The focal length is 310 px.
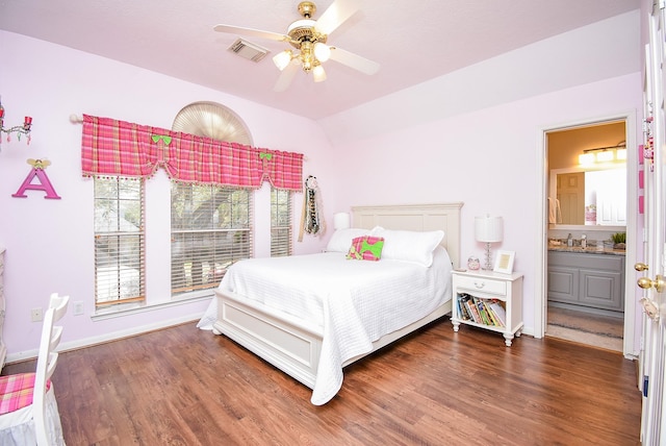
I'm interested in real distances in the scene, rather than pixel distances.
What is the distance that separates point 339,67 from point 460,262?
2490 mm

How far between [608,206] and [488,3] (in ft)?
11.2

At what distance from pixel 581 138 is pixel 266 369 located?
488cm

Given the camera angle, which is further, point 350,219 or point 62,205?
point 350,219

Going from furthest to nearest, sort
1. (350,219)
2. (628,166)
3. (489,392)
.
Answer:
(350,219) → (628,166) → (489,392)

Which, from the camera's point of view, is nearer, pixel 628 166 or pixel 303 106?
pixel 628 166

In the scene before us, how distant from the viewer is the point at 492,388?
216 centimetres

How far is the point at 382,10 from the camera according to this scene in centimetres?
223

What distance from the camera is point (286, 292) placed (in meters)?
2.46

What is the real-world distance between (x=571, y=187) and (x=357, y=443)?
4.52 m

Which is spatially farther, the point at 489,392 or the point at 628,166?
the point at 628,166

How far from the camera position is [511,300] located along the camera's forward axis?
292 cm

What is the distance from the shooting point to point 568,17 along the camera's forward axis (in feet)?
7.55

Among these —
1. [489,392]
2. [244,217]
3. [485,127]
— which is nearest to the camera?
[489,392]

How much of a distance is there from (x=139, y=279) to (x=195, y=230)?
2.43 feet

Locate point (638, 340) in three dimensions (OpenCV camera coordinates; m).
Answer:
(2.50, 0.96, 2.56)

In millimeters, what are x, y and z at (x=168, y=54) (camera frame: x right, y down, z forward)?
(-1518, -1547, 2881)

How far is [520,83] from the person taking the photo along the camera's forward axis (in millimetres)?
3025

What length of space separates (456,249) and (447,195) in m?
0.65

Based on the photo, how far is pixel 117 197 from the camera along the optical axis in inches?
122

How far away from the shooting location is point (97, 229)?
2.99 metres

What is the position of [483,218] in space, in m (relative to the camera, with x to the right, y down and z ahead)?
(1.52, -0.05, 3.17)

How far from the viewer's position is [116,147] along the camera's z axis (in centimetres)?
298
